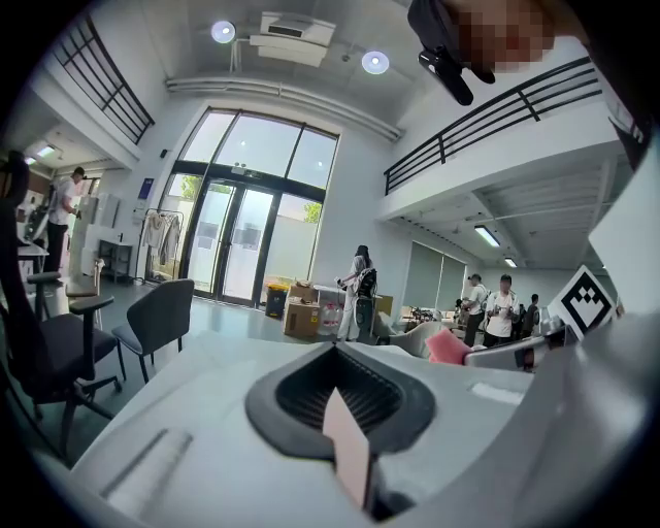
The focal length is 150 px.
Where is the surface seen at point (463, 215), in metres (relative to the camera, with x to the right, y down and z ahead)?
(2.431, -0.954, 2.302)

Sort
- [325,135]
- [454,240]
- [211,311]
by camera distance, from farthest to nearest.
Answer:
1. [454,240]
2. [325,135]
3. [211,311]

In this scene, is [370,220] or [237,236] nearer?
[237,236]

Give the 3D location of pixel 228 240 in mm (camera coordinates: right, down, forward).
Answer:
(-1905, -481, 2578)

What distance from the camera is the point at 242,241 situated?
105.07 inches

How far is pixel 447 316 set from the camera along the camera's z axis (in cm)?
398.4

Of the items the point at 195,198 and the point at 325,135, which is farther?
the point at 325,135

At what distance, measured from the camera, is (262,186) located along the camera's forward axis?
2.697 metres

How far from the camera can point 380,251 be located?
3208 mm

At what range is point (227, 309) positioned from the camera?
7.541 feet

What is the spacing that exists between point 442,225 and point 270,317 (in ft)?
13.062

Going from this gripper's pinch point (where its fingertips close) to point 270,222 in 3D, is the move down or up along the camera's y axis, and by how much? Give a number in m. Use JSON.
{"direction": "up", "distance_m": 0.895}

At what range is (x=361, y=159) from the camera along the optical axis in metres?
3.066

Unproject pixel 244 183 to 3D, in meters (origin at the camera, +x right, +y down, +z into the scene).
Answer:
(-1.674, -1.625, 2.600)

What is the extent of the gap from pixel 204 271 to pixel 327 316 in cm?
239.3

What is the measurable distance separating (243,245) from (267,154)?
1983mm

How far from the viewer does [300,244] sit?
2.982m

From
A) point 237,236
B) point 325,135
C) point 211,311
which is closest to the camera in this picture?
point 211,311

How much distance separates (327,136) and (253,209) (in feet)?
8.042

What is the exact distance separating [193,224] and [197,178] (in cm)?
94.5

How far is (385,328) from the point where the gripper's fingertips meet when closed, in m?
2.815

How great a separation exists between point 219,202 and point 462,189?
393.4 cm

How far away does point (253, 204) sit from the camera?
2707mm

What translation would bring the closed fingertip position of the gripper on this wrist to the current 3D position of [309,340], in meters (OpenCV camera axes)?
(-0.298, 0.950, 1.880)

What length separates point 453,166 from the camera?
154.1 cm

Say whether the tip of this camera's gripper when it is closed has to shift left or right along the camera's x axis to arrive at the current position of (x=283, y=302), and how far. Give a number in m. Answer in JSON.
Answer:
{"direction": "left", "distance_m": 0.835}

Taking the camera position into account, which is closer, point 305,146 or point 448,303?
point 305,146
